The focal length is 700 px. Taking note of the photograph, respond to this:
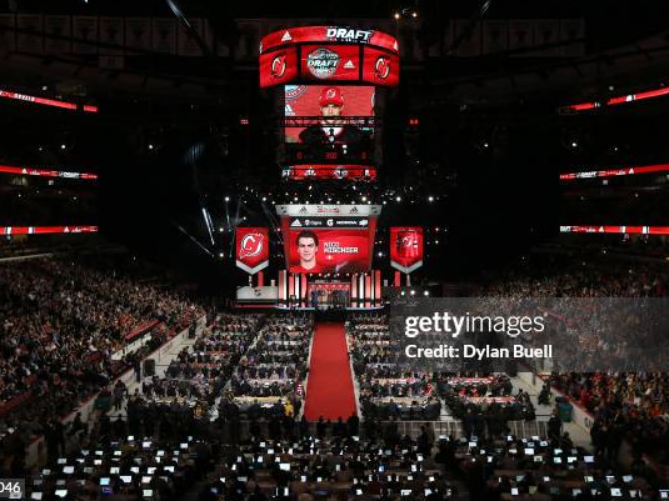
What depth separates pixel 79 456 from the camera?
39.0ft

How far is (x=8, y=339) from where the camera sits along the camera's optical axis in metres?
20.8

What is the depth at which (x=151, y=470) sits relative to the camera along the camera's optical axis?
1145 centimetres

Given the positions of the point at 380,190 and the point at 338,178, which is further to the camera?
the point at 380,190

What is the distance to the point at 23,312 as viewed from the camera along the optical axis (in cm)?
2429

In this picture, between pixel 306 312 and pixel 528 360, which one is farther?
pixel 306 312

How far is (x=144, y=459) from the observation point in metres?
11.9

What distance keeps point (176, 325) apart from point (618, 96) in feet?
76.3

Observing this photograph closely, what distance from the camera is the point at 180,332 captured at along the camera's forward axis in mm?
30273

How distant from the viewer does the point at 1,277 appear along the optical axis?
27.2 m

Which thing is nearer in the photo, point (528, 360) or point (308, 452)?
point (308, 452)

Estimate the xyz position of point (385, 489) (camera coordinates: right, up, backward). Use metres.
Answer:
(0.75, -3.51, -10.28)

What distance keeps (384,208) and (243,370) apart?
2399cm

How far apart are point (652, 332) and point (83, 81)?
30.1 metres

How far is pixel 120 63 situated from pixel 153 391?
13.7 metres

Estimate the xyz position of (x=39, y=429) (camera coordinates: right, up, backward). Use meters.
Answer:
(-6.32, -3.83, -14.86)

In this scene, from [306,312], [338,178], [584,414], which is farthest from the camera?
[306,312]

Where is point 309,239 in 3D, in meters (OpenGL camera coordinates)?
(-1.31, 0.59, -36.58)

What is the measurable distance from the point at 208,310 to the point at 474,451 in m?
27.2

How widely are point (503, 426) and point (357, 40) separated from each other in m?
11.7

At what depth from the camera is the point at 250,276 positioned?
41665 millimetres

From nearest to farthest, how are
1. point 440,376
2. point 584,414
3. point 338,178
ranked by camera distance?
point 584,414
point 440,376
point 338,178

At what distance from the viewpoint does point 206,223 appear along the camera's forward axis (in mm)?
43076
